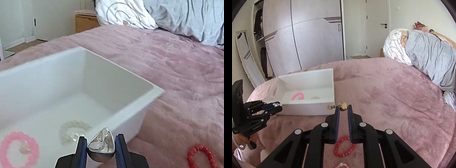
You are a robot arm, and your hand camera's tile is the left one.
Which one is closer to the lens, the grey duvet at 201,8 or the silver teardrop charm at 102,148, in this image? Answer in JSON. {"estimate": "silver teardrop charm"}
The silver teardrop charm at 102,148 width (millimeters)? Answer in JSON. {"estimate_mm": 21}
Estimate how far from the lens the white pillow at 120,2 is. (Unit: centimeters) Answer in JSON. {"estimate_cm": 93.5}
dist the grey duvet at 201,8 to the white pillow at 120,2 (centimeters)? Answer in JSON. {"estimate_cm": 46.1}
